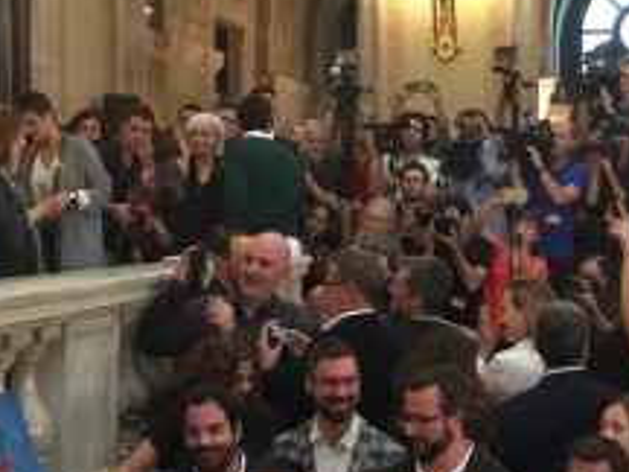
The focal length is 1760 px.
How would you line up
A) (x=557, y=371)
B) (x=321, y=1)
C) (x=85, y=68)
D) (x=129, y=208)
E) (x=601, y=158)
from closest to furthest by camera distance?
(x=557, y=371) → (x=129, y=208) → (x=601, y=158) → (x=85, y=68) → (x=321, y=1)

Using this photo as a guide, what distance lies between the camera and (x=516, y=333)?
21.3 feet

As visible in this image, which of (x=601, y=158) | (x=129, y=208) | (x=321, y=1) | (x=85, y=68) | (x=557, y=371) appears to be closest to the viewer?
(x=557, y=371)

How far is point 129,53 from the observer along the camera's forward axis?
669 inches

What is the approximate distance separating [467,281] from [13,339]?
4424mm

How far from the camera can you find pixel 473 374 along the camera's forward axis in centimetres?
557

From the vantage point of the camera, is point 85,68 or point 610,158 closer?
point 610,158

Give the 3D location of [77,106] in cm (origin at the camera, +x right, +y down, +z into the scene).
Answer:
(-218, -119, 1613)

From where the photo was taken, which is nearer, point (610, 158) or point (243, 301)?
point (243, 301)

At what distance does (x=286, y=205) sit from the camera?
8104 mm

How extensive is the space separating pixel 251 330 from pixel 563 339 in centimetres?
119

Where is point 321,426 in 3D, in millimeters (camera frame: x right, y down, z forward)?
(22, 593, 5454)

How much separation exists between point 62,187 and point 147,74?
393 inches

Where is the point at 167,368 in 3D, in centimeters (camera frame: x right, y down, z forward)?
(-53, 48, 629)

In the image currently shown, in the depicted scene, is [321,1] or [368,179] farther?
[321,1]

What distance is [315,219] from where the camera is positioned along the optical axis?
9669mm

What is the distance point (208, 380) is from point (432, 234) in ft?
12.0

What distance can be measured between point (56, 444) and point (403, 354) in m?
1.46

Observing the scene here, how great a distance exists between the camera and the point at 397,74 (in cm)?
1698

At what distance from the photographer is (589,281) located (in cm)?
813

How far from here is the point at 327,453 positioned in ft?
17.9

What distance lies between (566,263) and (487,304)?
5.79 feet

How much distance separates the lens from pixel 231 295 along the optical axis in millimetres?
6403
